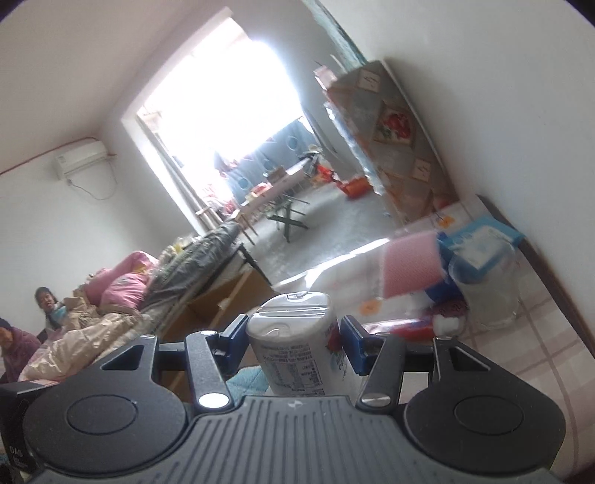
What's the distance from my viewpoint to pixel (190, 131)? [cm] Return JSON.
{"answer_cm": 373.4}

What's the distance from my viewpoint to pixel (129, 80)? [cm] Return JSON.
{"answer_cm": 243.7}

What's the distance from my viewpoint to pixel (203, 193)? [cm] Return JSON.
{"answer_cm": 377.2}

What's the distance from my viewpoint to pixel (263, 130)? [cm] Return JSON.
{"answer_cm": 365.6}

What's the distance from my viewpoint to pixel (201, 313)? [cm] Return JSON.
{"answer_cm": 70.9}

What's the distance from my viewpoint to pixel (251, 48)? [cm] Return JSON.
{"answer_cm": 297.9}

